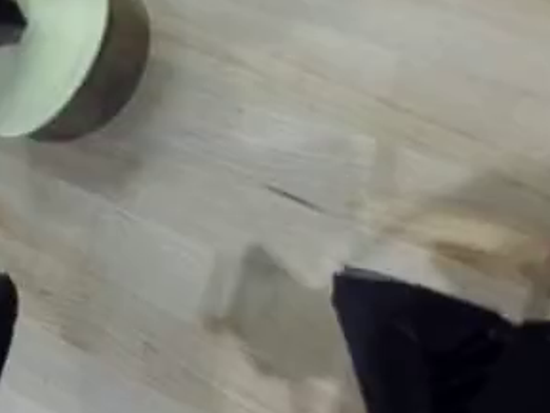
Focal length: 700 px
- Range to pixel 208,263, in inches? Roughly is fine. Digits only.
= 16
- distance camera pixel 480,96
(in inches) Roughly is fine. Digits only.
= 15
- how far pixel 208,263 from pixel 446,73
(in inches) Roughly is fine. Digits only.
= 6
